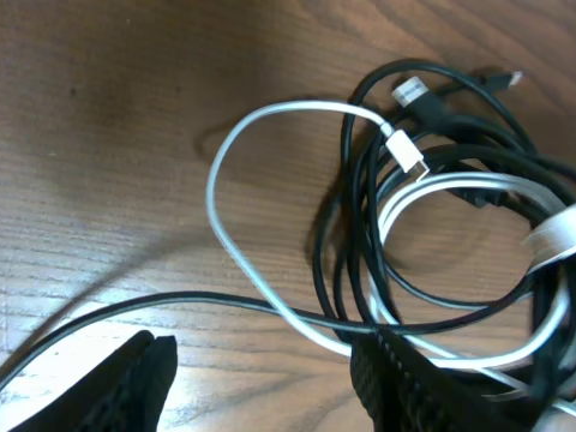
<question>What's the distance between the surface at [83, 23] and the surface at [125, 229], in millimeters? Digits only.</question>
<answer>84</answer>
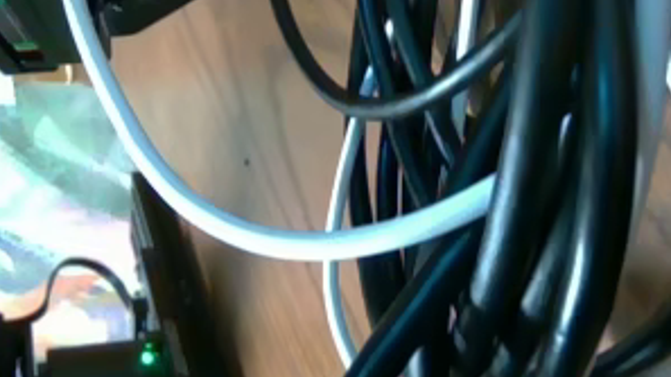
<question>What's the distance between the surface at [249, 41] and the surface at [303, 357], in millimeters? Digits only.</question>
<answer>138</answer>
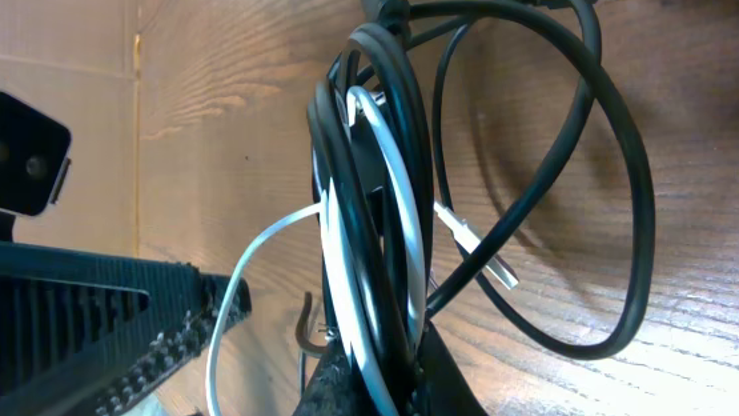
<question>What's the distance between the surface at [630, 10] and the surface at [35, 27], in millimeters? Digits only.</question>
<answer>914</answer>
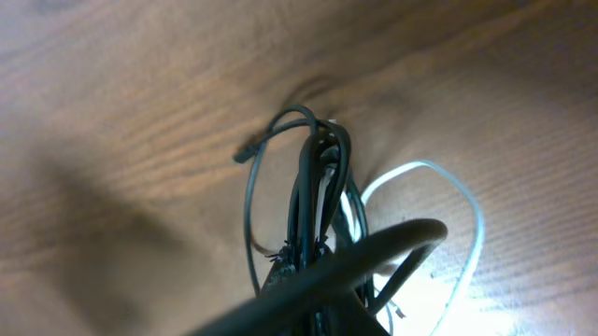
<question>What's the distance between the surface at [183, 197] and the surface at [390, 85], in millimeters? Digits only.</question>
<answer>194</answer>
